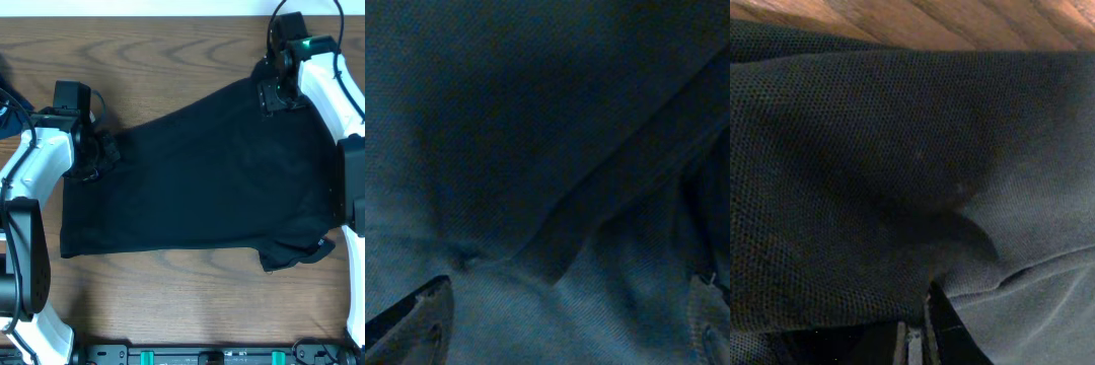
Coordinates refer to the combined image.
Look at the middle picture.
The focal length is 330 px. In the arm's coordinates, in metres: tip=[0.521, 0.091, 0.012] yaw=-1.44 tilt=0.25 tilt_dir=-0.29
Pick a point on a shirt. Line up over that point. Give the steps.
Shirt: at (582, 203)
Spot straight below the gripper: (563, 273)
Gap right in the picture ≈ 0.005 m
Gap up in the picture ≈ 0.025 m
Picture right, in the arm's axes = (cos(yaw), sin(yaw)) = (cos(-1.44), sin(-1.44)) = (0.130, -0.991)
Picture up, in the arm's axes = (-sin(yaw), cos(yaw)) = (0.991, 0.130)
Move = gap right * picture right + gap up * picture up = 0.005 * (0.130, -0.991) + 0.025 * (0.991, 0.130) = (0.025, -0.002) m
New position = tip + move = (0.521, 0.091) + (0.025, -0.002) = (0.546, 0.089) m
Distance to move = sqrt(0.025^2 + (-0.002)^2) = 0.025 m
Lined up to begin with (within 0.02 m)? 0.025 >= 0.02, so no
